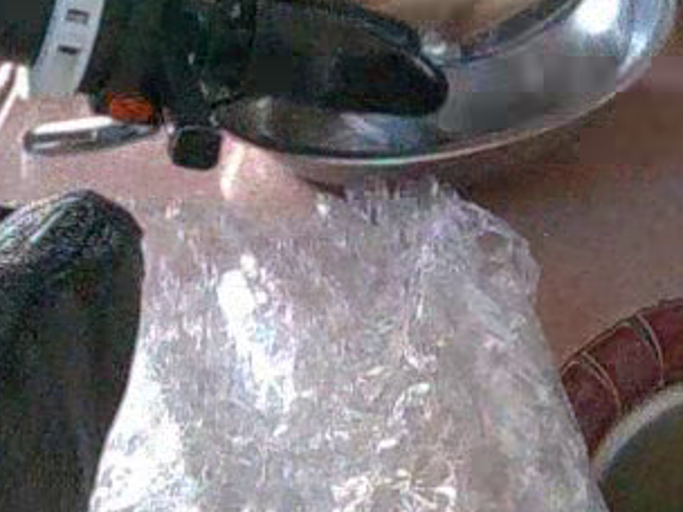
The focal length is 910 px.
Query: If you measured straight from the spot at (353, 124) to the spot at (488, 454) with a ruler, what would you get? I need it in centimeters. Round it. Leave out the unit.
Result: 15
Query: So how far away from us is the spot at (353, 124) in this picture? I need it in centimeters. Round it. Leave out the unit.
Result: 29
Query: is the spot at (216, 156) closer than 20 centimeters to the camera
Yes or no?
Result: no
